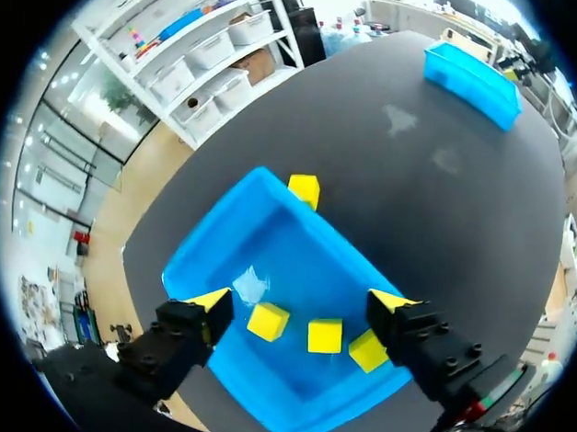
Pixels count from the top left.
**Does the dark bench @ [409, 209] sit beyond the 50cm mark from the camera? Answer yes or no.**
No.

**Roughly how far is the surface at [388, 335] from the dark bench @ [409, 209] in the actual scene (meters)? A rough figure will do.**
Best guess: 0.17m.

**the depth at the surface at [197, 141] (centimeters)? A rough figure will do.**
About 130cm.

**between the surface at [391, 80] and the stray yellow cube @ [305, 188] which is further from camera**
The surface at [391, 80] is the farther one.

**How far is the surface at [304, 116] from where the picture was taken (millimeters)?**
The camera is 284mm from the surface at [304, 116].

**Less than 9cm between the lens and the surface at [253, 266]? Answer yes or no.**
No.

